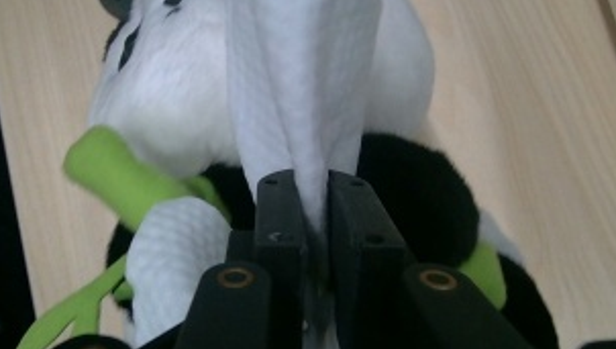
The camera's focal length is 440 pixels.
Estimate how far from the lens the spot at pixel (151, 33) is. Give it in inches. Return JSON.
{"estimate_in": 5.7}
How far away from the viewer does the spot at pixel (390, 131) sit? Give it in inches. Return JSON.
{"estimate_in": 5.2}
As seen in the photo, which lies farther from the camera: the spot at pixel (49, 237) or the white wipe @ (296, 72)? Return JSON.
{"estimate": "spot at pixel (49, 237)"}
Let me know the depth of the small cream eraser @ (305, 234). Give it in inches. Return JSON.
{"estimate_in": null}
